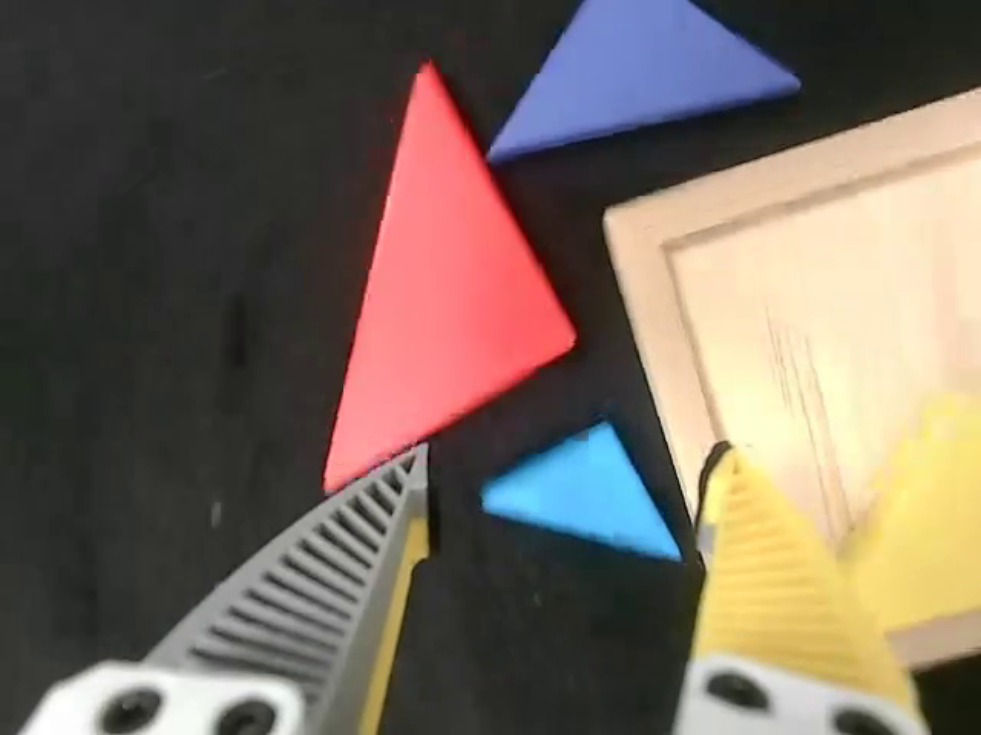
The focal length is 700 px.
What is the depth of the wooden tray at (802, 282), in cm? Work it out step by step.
True size ≈ 6.8 cm
Opposite edges: (787, 152), (885, 458)
Size in the image = √((885 − 787)² + (458 − 152)²) = 321 px
Distance = focal length × true size ÷ size in the image = 700 × 6.8 ÷ 321 = 14.8 cm
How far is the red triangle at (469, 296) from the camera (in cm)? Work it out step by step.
True size ≈ 4.2 cm
Opposite edges: (370, 274), (566, 318)
Size in the image = √((566 − 370)² + (318 − 274)²) = 201 px
Distance = focal length × true size ÷ size in the image = 700 × 4.2 ÷ 201 = 14.6 cm
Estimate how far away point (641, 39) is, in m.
0.140
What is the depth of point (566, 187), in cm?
15.0
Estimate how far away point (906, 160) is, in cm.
14.1
